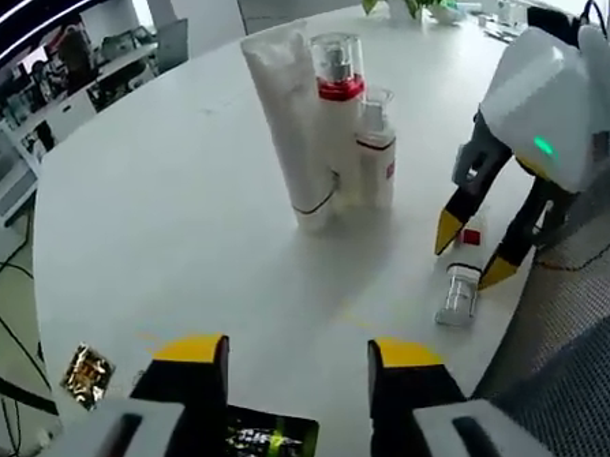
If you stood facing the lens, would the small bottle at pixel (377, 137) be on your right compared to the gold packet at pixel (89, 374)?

No

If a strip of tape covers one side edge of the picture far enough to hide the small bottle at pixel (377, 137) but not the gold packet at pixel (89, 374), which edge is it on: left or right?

Right

